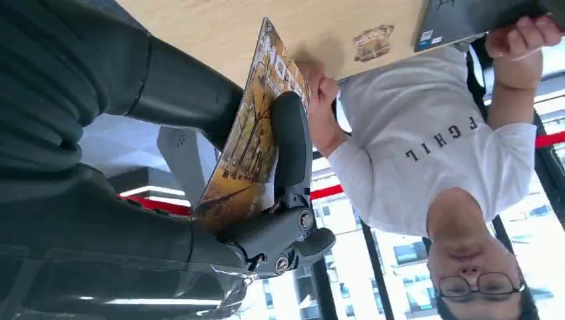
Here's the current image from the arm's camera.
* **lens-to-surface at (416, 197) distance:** 0.653 metres.
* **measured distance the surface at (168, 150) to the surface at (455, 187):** 1.111 metres.
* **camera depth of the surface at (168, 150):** 1.284 metres.
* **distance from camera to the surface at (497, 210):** 0.642 metres.
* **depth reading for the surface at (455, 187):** 0.628 metres.
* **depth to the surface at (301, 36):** 0.444 metres.
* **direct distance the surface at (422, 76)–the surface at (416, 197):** 0.301 metres.
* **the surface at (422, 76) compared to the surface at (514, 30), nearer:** The surface at (514, 30).
